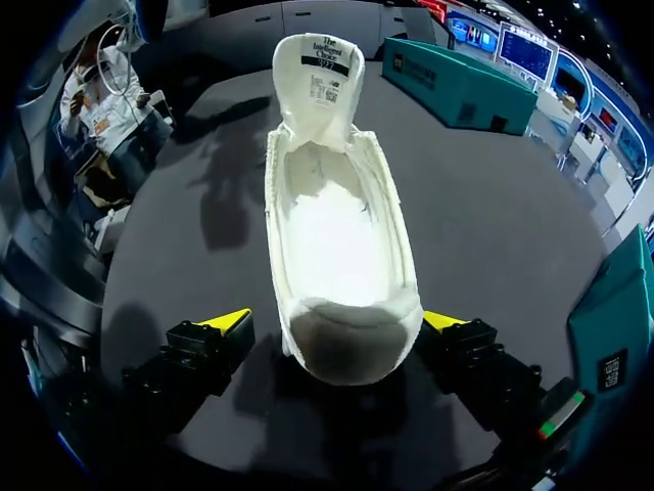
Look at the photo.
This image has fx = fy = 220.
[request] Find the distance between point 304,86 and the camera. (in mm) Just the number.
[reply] 129
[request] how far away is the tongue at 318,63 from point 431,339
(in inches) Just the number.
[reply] 6.9
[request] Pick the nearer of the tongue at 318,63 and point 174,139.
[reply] tongue at 318,63
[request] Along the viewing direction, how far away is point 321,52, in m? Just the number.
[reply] 0.107
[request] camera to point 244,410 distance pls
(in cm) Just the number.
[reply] 12.4
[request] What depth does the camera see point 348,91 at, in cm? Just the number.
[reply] 12.4
